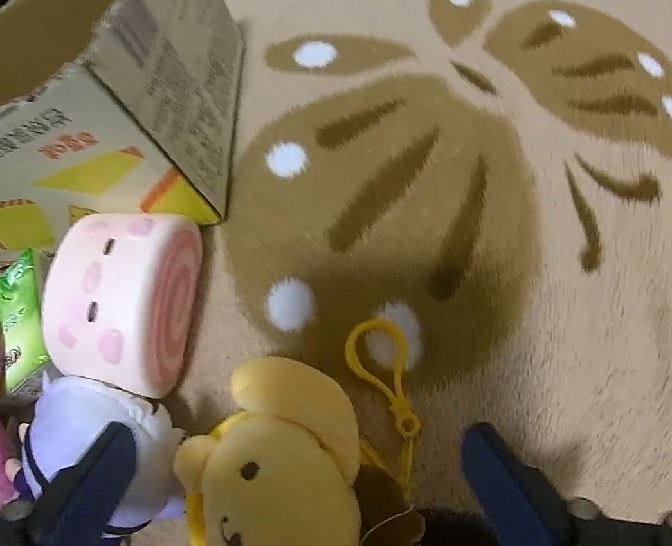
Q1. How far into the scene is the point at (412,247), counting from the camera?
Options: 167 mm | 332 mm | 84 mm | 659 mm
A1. 167 mm

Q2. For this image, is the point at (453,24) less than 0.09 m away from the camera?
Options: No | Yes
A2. No

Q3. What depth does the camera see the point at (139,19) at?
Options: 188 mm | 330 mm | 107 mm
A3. 107 mm

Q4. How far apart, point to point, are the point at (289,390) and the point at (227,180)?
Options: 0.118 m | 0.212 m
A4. 0.118 m

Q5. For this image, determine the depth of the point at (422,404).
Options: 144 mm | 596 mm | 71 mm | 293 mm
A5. 144 mm

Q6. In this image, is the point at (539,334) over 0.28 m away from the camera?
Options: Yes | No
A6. No

